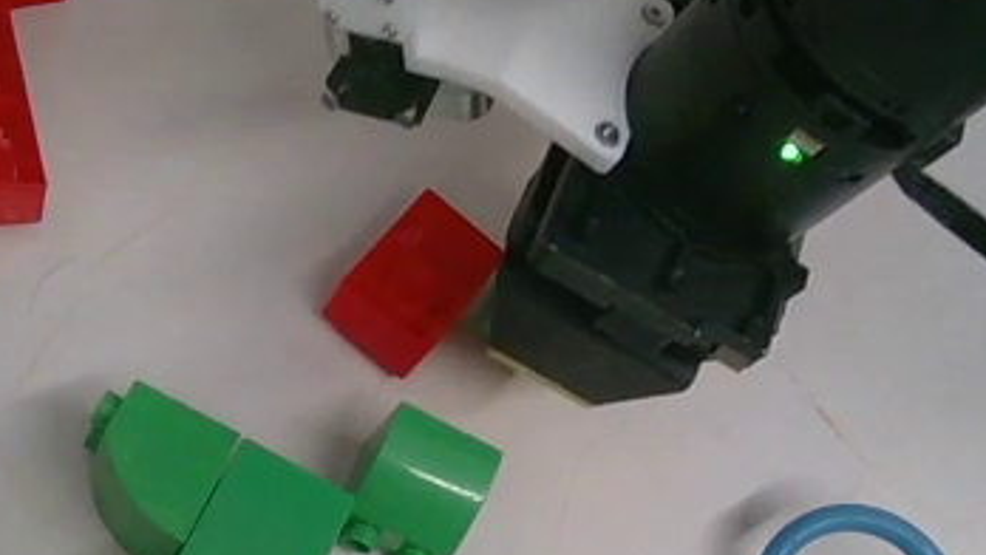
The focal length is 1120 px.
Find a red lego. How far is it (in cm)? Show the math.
Location: (412, 281)
Edge pixels: (358, 347), (473, 222)
Span in pixels = sqrt((473 - 358)^2 + (347 - 222)^2) = 170 px
Physical span: about 5.1 cm
Distance from the camera = focal length * physical span / span in pixels = 1120 * 5.1 / 170 = 33.6 cm
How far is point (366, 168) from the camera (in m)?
0.357
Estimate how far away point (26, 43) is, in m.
0.324
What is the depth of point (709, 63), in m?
0.224
